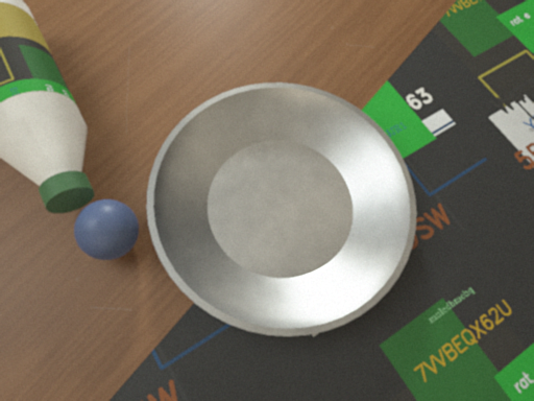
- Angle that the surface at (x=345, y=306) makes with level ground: 38 degrees
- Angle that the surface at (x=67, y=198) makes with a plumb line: 0 degrees
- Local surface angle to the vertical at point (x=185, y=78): 90 degrees
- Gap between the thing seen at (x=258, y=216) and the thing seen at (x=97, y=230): 0.7 centimeters
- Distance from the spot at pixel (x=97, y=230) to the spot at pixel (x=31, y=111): 8.5 centimeters
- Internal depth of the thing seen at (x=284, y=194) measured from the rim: 2.1 centimeters
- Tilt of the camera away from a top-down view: 22 degrees
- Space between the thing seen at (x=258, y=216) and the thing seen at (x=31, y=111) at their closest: 3.4 centimeters
